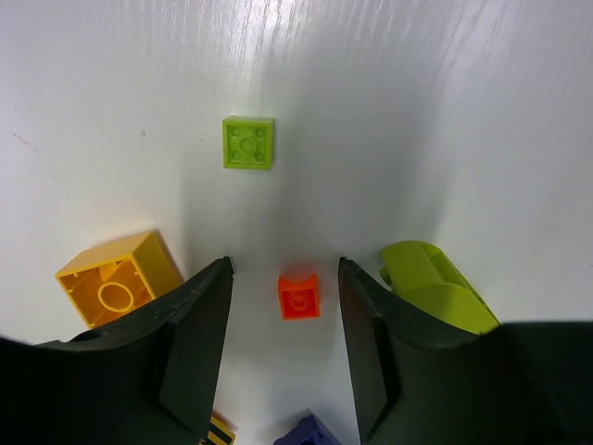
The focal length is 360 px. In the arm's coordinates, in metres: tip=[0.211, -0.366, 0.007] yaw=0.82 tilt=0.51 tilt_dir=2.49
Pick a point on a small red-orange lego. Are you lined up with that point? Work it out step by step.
Small red-orange lego: at (299, 297)
Going straight down, the gripper lands at: (283, 266)
Gap right in the image ≈ 0.007 m
Gap up in the image ≈ -0.010 m
Image right, in the arm's axes = (cos(yaw), sin(yaw)) = (cos(0.82), sin(0.82)) = (0.682, 0.731)
Image up, in the arm's axes = (-sin(yaw), cos(yaw)) = (-0.731, 0.682)
Move = gap right · image right + gap up · image up = 0.007 · (0.682, 0.731) + (-0.010) · (-0.731, 0.682) = (0.012, -0.002) m
New position = tip + move = (0.211, -0.366) + (0.012, -0.002) = (0.223, -0.368) m
Distance to move = √(0.012² + (-0.002)²) = 0.012 m
Lined up (within 0.02 m)? 0.012 < 0.02, so yes
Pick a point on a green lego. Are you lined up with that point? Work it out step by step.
Green lego: at (247, 136)
Going straight down, the gripper lands at: (283, 266)
Gap right in the image ≈ -0.010 m
Gap up in the image ≈ 0.055 m
Image right, in the arm's axes = (cos(yaw), sin(yaw)) = (cos(0.82), sin(0.82)) = (0.682, 0.731)
Image up, in the arm's axes = (-sin(yaw), cos(yaw)) = (-0.731, 0.682)
Move = gap right · image right + gap up · image up = -0.010 · (0.682, 0.731) + 0.055 · (-0.731, 0.682) = (-0.047, 0.030) m
New position = tip + move = (0.211, -0.366) + (-0.047, 0.030) = (0.164, -0.336) m
Distance to move = √((-0.047)² + 0.030²) = 0.056 m
Lined up (within 0.02 m)? 0.056 ≥ 0.02, so no
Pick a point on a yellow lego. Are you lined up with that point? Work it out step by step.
Yellow lego: at (118, 275)
Going straight down, the gripper lands at: (283, 266)
Gap right in the image ≈ -0.058 m
Gap up in the image ≈ 0.007 m (measured in the arm's xy plane; from this camera angle, the point appears below the landing spot)
Image right, in the arm's axes = (cos(yaw), sin(yaw)) = (cos(0.82), sin(0.82)) = (0.682, 0.731)
Image up, in the arm's axes = (-sin(yaw), cos(yaw)) = (-0.731, 0.682)
Move = gap right · image right + gap up · image up = -0.058 · (0.682, 0.731) + 0.007 · (-0.731, 0.682) = (-0.045, -0.038) m
New position = tip + move = (0.211, -0.366) + (-0.045, -0.038) = (0.166, -0.404) m
Distance to move = √((-0.045)² + (-0.038)²) = 0.059 m
Lined up (within 0.02 m)? 0.059 ≥ 0.02, so no
